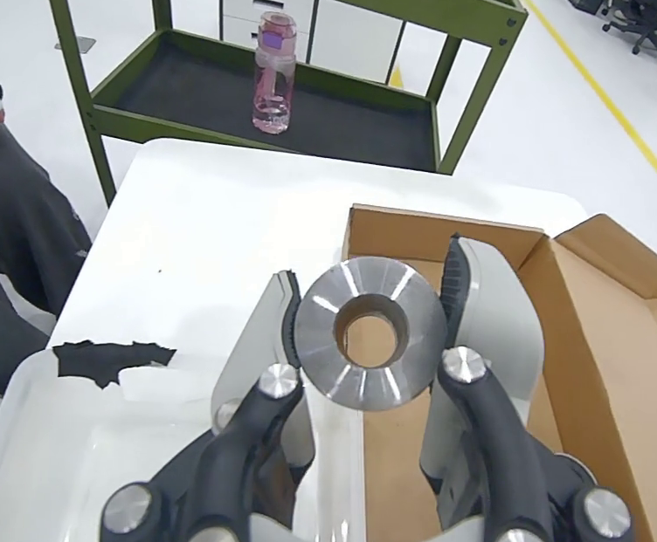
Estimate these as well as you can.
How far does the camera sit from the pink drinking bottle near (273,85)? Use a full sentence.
The camera sees the pink drinking bottle near (273,85) at a depth of 831 mm.
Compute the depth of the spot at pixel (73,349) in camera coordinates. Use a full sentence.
The range from the camera to the spot at pixel (73,349) is 259 mm.
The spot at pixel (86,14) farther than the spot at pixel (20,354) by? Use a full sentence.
Relative to the spot at pixel (20,354), the spot at pixel (86,14) is further back by 1299 mm.
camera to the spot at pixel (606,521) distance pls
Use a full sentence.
The spot at pixel (606,521) lies at roughly 62 mm from the camera.
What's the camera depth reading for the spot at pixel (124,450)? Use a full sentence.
Measured from the camera, the spot at pixel (124,450) is 324 mm away.
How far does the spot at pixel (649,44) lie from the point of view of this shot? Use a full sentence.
The z-distance from the camera to the spot at pixel (649,44) is 3258 mm.
